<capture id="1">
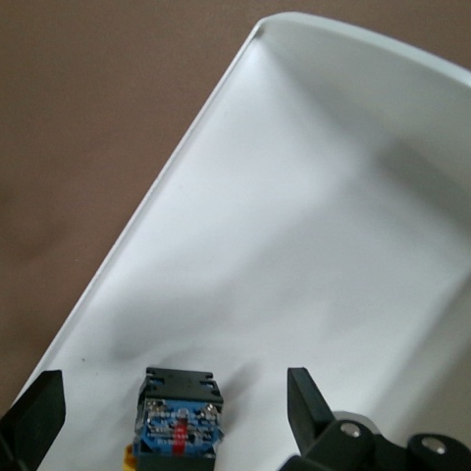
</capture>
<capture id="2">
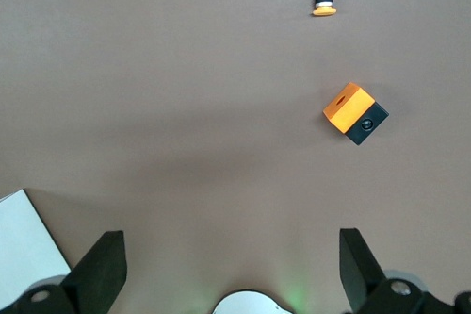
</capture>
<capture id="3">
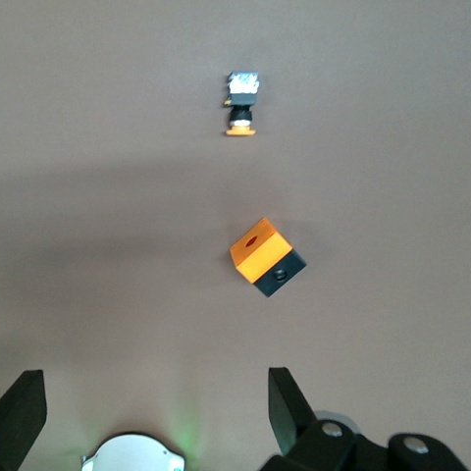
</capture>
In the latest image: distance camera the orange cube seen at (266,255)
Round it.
50 cm
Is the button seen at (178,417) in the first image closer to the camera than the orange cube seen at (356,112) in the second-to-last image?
Yes
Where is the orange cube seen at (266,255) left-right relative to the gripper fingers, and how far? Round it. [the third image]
Right: 12 cm
